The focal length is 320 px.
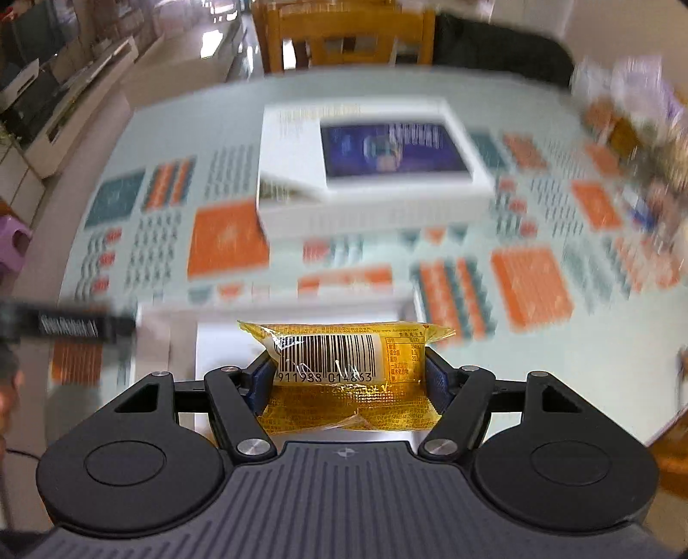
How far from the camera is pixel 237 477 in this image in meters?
0.047

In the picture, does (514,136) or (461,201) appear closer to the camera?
(461,201)

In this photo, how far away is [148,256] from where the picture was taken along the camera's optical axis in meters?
0.339

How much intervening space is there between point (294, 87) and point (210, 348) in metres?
0.476

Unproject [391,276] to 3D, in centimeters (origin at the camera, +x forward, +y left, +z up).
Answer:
(33.3, -4.3, 0.3)

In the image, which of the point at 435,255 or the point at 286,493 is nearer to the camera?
the point at 286,493

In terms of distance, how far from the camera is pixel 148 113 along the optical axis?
1.610 ft

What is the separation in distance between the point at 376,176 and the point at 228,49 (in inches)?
91.04

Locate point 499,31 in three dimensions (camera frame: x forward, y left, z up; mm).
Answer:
(553, -376, 628)

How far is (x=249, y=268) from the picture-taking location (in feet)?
1.095

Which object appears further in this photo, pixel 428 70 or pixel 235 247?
pixel 428 70

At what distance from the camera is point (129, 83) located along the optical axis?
1386mm

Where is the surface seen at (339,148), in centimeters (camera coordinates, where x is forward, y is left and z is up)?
(32.0, 1.2, 13.9)

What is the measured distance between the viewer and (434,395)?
0.110 m

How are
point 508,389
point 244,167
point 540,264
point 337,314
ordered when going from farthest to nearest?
point 244,167 > point 540,264 > point 337,314 > point 508,389

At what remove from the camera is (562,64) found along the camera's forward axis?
0.590 metres

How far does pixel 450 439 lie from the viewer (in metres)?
0.060

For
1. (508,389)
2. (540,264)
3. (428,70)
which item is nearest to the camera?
(508,389)

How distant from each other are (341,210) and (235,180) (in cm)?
18.3

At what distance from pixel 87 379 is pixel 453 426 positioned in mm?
395

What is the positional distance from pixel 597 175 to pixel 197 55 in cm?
207.5

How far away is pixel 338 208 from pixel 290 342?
0.654ft

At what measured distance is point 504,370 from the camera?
287 mm
